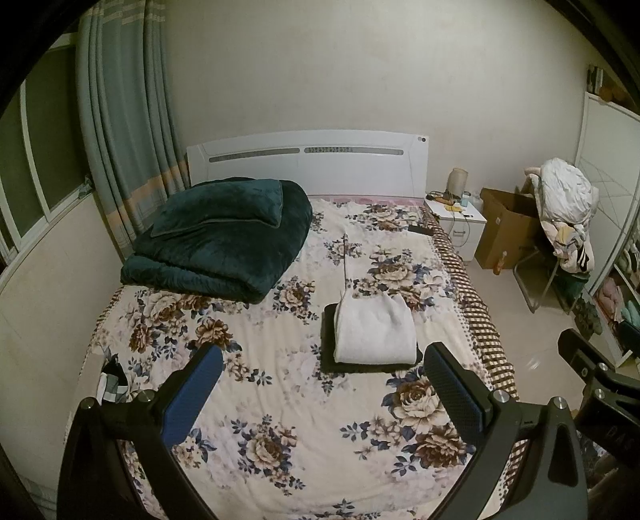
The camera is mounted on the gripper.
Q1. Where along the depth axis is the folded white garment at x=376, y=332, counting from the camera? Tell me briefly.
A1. Depth: 691 mm.

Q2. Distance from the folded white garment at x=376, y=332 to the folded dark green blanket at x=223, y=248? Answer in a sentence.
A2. It's about 647 mm.

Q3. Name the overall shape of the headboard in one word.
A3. Rectangular

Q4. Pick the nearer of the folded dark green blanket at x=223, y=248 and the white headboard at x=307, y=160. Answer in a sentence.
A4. The folded dark green blanket is nearer.

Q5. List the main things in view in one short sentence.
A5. There is a bed with a floral sheet, a dark green blanket, folded cloths, a curtain, a bedside table, a cardboard box and a chair piled with fabric.

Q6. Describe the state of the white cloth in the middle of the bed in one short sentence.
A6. It is folded and lying on top of a dark folded cloth.

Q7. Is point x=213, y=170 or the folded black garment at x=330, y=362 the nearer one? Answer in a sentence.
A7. That would be the folded black garment at x=330, y=362.

